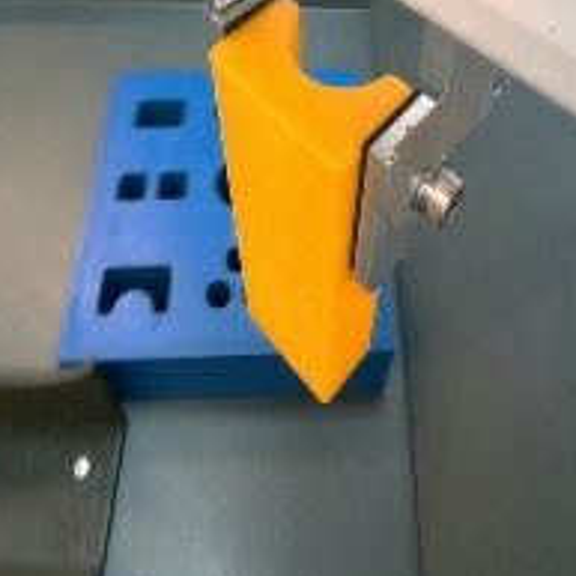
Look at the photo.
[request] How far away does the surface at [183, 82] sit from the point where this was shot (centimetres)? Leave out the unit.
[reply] 43.2
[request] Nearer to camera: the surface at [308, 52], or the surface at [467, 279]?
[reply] surface at [467, 279]
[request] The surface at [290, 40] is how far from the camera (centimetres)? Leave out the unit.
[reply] 12.7
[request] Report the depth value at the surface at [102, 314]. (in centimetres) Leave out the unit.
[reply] 33.0
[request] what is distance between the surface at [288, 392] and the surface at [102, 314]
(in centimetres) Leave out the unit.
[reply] 14.0
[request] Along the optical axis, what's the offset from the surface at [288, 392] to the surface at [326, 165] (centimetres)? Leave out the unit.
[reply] -24.1
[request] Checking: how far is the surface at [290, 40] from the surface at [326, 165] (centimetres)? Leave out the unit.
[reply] 3.6
